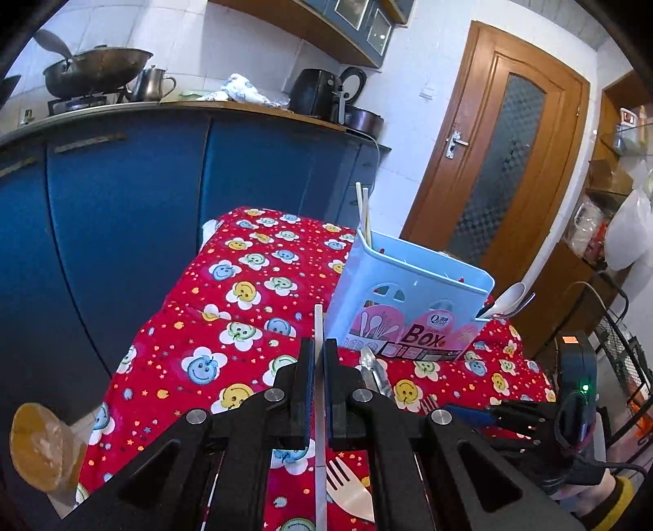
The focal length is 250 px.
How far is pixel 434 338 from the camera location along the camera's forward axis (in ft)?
0.82

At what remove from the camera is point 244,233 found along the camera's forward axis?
1.276ft

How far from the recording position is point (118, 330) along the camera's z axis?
499 mm

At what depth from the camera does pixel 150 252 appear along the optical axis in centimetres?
50.7

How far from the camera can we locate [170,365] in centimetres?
17.8

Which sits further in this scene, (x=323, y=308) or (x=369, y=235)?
(x=323, y=308)

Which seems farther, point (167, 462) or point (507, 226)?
point (507, 226)

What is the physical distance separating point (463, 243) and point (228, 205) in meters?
1.34

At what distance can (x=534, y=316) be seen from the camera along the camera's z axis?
38.50 inches

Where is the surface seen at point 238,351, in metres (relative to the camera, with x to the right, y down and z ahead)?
(-0.076, 0.066, 0.216)

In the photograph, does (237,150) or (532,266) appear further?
(532,266)

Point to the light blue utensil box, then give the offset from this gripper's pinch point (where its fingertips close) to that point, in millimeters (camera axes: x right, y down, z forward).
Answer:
(412, 302), offset (85, -13, 93)

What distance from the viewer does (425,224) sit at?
4.709 ft

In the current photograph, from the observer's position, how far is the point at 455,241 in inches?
54.70

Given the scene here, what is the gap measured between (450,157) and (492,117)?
0.39 meters

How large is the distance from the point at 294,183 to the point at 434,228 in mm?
970

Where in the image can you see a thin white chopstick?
(318, 327)

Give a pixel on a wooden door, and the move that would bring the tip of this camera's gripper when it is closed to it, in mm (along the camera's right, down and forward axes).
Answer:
(502, 163), offset (1038, -696, 921)

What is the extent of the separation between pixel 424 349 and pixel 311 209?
906 millimetres

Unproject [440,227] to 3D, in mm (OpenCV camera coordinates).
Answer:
(731, -317, 1394)
